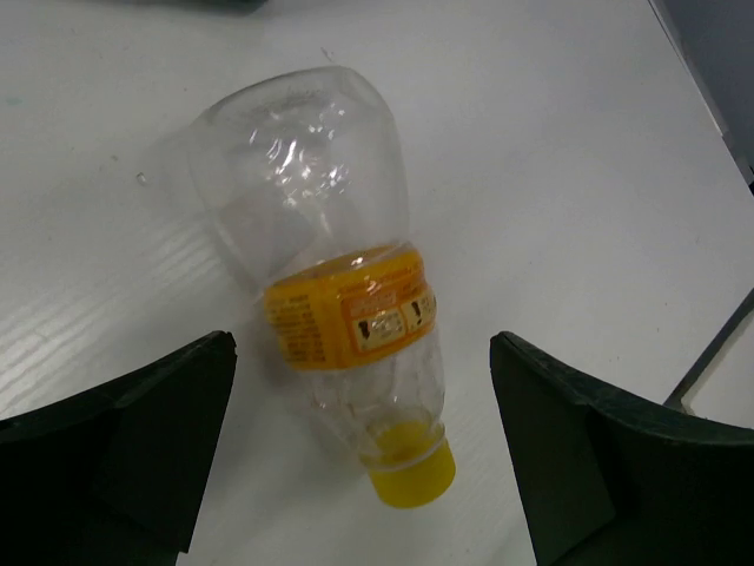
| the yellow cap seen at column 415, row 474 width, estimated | 2.9 centimetres |
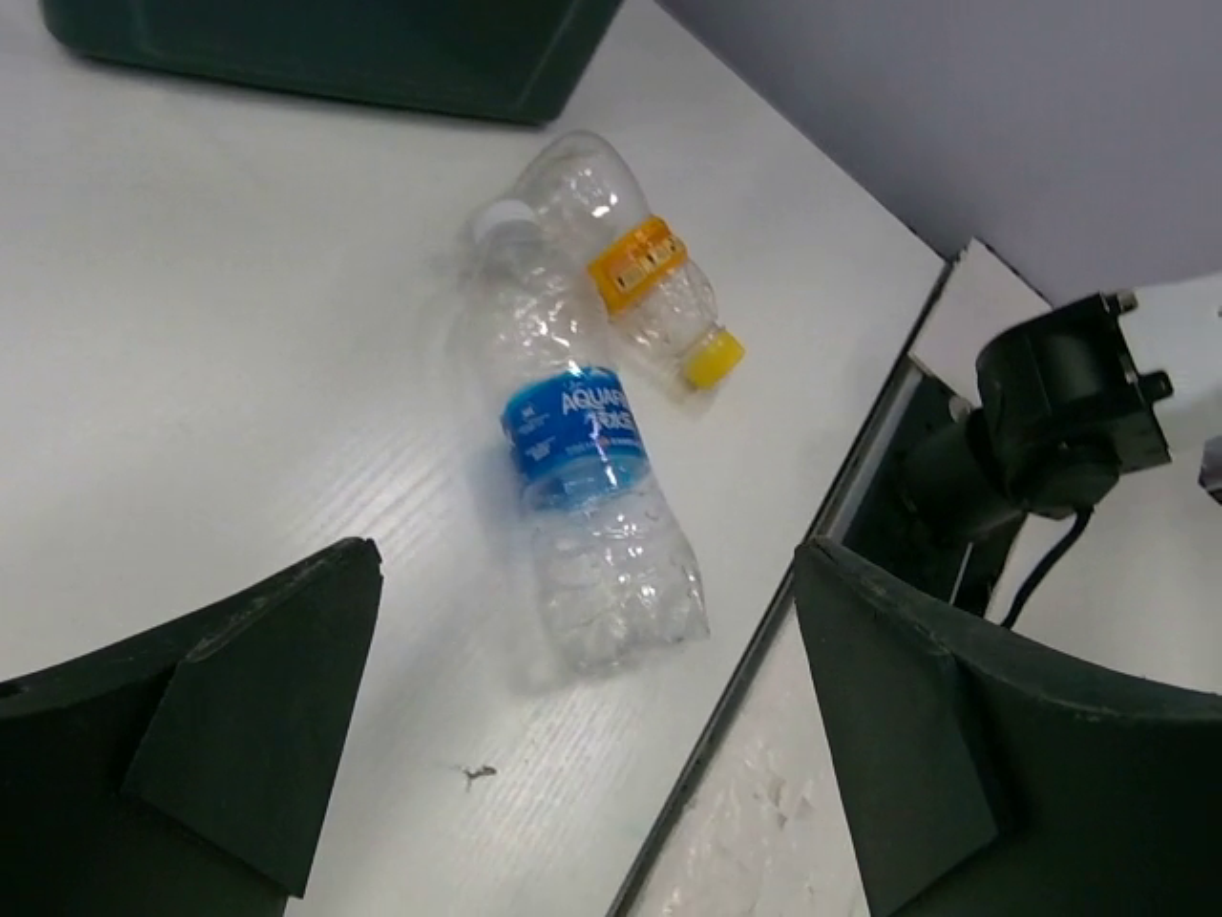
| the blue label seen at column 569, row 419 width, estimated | 5.2 centimetres |
